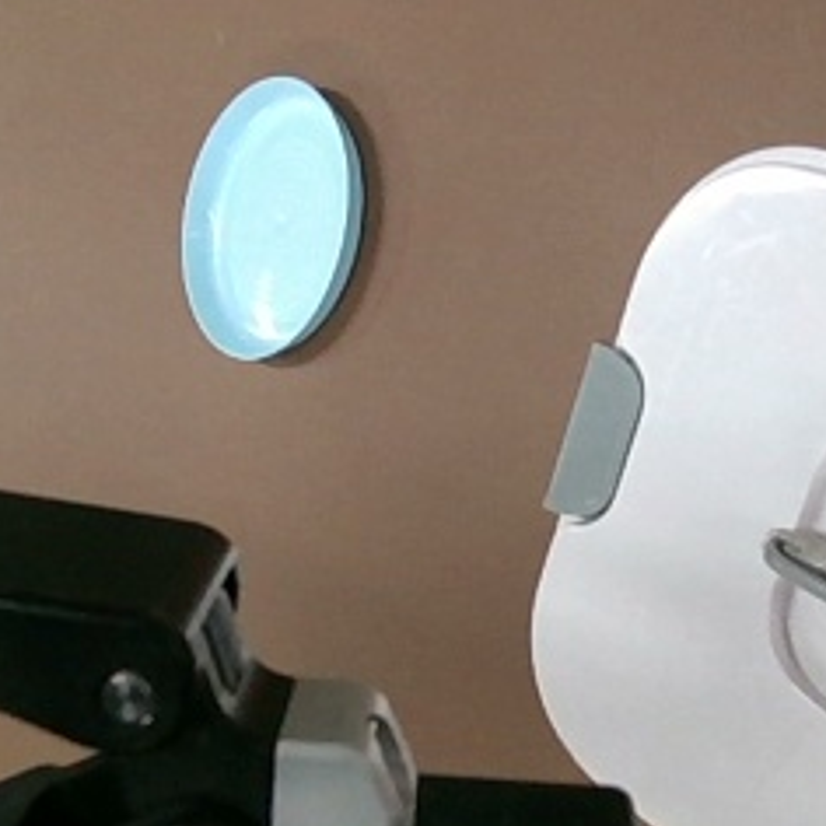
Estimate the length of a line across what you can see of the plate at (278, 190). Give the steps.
True size ~ 18.4 cm
Opposite edges: (273, 78), (273, 355)
Size in pixels = 355 - 78 = 277 px
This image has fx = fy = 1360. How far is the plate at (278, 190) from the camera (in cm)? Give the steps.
Depth = focal length * true size / size in pixels = 1360 * 18.4 / 277 = 90.3 cm
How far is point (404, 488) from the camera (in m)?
0.809
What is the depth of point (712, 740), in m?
0.459
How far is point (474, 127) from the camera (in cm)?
78.6
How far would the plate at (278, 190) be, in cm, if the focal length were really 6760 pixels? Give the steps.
Depth = focal length * true size / size in pixels = 6760 * 18.4 / 277 = 449.0 cm
